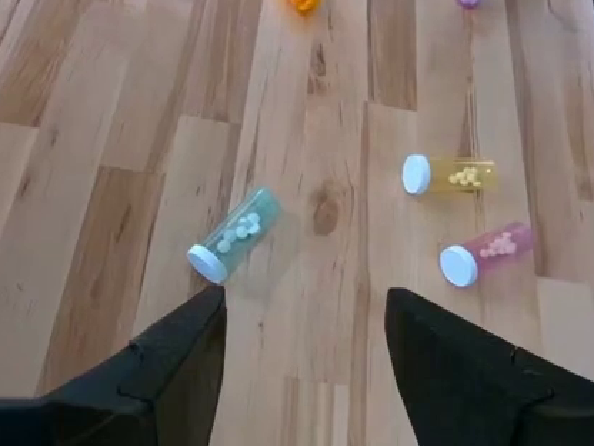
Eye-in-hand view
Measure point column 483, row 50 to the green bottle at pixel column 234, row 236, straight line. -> Around 277 mm.
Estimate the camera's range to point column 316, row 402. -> Around 269 mm.
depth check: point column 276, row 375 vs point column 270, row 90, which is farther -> Point column 270, row 90.
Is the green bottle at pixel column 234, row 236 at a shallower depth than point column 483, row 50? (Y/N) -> Y.
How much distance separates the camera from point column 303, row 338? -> Around 280 mm.
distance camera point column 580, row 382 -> Around 67 mm.
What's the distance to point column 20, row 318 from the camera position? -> Around 250 mm.
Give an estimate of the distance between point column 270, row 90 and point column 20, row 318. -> Around 222 mm.
